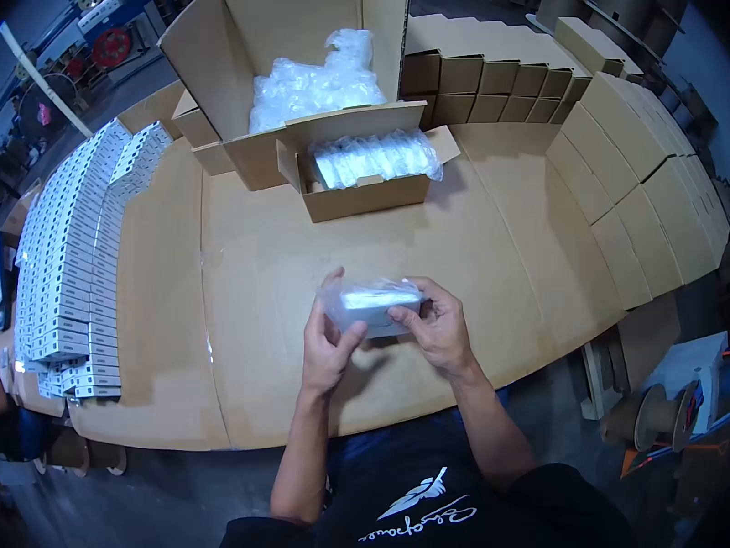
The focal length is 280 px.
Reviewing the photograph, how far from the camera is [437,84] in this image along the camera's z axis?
454 mm

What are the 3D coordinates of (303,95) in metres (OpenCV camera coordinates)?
(-0.121, -0.364, 0.479)

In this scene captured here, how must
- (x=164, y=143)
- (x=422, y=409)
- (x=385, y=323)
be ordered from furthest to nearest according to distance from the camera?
(x=164, y=143)
(x=422, y=409)
(x=385, y=323)

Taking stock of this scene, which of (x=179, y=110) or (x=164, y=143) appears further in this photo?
(x=164, y=143)

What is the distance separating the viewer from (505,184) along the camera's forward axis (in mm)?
538

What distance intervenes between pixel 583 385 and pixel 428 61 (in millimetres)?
1550

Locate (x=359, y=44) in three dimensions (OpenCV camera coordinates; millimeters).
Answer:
(-7, -493, 456)

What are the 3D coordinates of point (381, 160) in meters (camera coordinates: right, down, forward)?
(0.028, -0.182, 0.429)

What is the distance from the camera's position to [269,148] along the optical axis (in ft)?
1.345

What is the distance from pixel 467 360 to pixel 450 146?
33.2cm

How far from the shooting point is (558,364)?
1064 millimetres

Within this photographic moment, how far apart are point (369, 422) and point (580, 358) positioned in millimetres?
1263

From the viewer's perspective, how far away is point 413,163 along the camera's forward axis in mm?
425

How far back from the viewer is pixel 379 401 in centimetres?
40.5

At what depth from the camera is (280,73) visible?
505 millimetres

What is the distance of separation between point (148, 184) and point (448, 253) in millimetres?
745

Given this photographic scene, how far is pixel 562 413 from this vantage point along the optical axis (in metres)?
1.074

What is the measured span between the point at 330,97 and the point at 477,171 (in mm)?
349

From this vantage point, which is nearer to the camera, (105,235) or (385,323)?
(385,323)

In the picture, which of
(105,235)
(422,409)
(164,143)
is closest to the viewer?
(422,409)

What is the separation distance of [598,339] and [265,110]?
1.611 metres

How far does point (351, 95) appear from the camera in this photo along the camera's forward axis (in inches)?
19.92

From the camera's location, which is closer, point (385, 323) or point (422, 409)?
point (385, 323)
